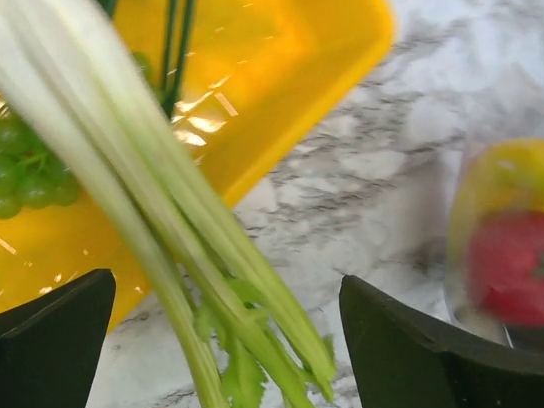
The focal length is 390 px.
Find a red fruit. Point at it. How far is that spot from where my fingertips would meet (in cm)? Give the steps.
Where the fingertips would meet: pixel (222, 285), depth ≈ 14.9 cm
Red fruit: pixel (511, 253), depth ≈ 26.2 cm
Ahead = object depth − fingertip depth = 26.2 − 14.9 = 11.3 cm
Right of the fingertips ≈ 19.0 cm
Down from the fingertips ≈ -0.7 cm
Straight-line distance = √(ahead² + right² + down²) = √(11.3² + 19.0² + (-0.7)²) = 22.1 cm
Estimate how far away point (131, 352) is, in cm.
28.5
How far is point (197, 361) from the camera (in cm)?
20.5
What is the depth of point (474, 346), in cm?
8.1
